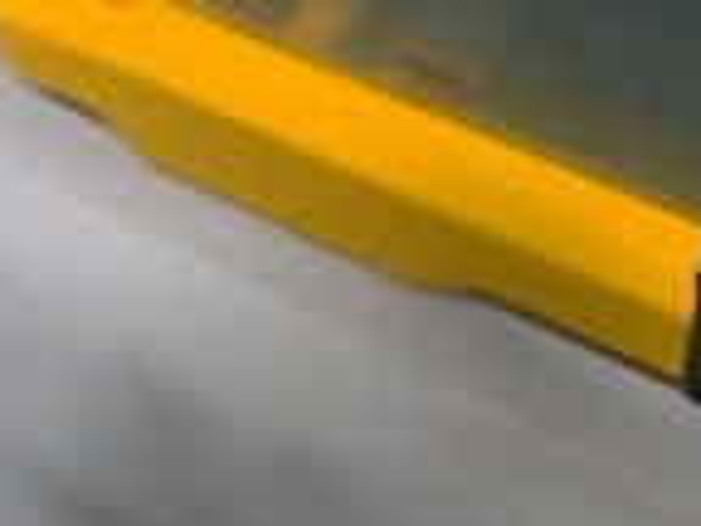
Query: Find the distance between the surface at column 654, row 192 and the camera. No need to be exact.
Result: approximately 6 in
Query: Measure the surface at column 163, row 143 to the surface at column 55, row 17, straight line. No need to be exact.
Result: approximately 1 in
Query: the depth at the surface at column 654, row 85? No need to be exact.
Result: approximately 5 in
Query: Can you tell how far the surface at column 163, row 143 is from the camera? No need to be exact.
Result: approximately 6 in
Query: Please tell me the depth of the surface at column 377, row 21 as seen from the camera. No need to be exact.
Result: approximately 6 in
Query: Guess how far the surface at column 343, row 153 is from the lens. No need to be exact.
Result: approximately 6 in
